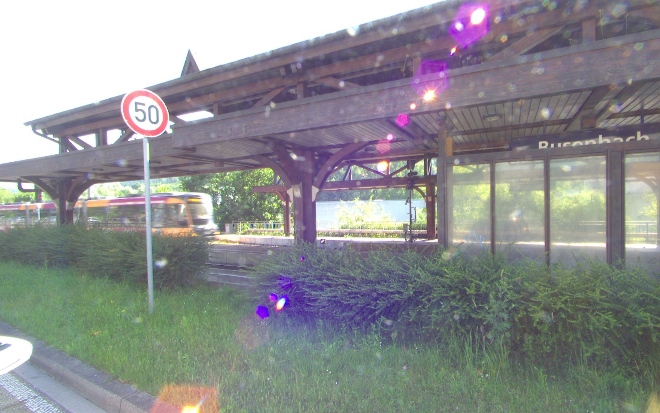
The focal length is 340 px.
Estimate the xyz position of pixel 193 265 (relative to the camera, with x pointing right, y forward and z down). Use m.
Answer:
(-2.46, 6.07, 0.91)

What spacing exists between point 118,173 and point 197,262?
706 centimetres

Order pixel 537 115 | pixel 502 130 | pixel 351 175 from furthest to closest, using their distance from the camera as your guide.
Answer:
1. pixel 351 175
2. pixel 502 130
3. pixel 537 115

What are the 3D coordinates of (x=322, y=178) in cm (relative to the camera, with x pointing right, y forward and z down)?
(-16, 704, -70)

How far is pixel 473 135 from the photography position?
5974mm

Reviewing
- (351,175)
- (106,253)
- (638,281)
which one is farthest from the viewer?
(351,175)

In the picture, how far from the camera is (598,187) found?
3.80 m

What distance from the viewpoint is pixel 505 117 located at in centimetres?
473

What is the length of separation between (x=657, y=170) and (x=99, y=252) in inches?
332

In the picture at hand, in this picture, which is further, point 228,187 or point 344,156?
point 228,187

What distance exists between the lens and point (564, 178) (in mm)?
3952

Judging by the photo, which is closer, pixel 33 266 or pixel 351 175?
pixel 33 266

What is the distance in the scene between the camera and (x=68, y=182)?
39.0 ft

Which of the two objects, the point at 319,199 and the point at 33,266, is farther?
the point at 33,266

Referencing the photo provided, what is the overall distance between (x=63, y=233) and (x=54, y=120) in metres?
5.20

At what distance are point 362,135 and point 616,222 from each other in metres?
3.62

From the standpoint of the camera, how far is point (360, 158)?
26.6 ft

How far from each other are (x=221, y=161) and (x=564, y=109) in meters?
6.93

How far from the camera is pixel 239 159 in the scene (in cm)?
842

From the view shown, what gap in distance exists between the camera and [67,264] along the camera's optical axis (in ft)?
26.4

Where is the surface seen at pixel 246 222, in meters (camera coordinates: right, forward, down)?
(-6.64, 26.88, 0.77)

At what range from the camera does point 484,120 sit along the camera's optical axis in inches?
193

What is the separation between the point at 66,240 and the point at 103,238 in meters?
1.63
